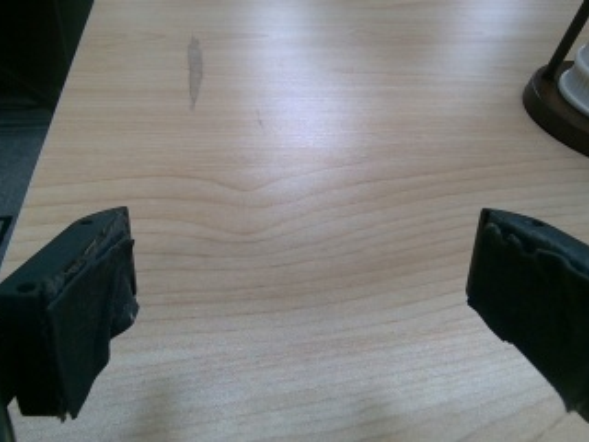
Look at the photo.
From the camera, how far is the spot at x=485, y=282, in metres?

Around 0.093 metres.

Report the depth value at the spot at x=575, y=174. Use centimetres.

Around 21.0 centimetres.

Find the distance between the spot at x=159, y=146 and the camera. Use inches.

Close to 7.3 inches.

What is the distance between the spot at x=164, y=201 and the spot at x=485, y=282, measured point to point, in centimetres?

Somewhere around 12.0 centimetres.

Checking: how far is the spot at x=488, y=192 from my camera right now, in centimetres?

I'd estimate 19.1 centimetres.

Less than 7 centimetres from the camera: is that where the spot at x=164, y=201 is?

no

